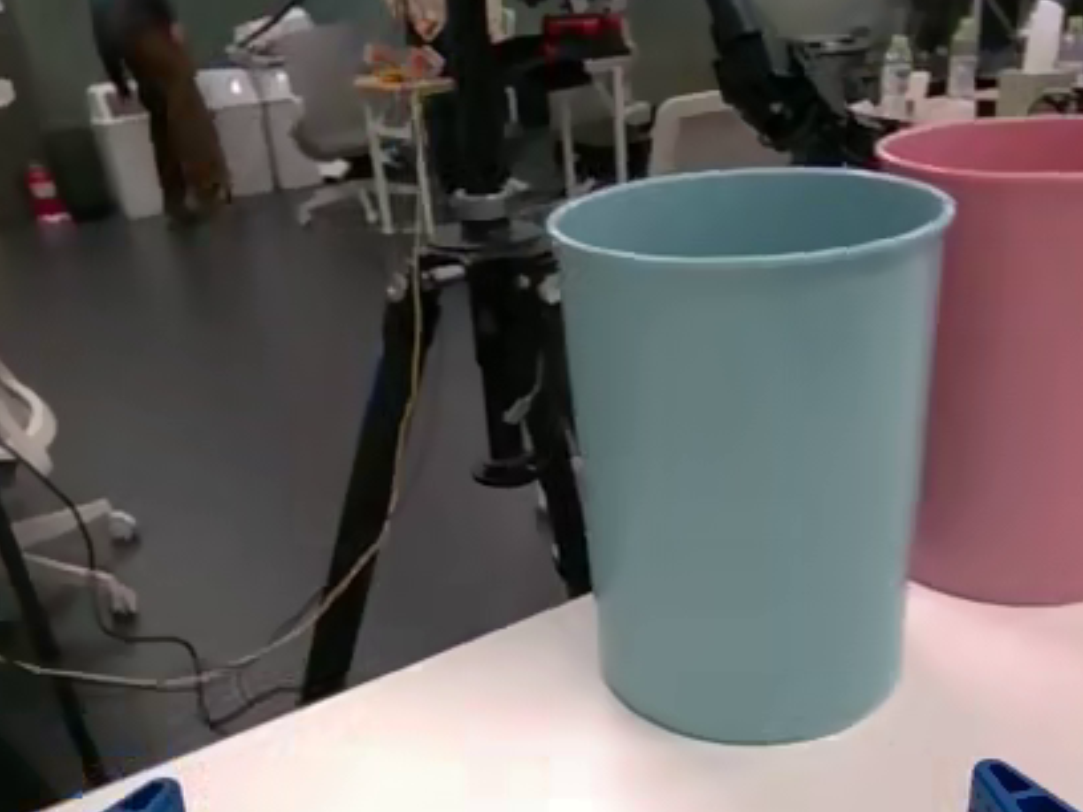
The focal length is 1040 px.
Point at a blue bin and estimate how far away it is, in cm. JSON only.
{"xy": [749, 404], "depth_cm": 38.4}
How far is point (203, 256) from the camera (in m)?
5.371
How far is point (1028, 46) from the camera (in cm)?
221.5
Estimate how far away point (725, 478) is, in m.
0.402
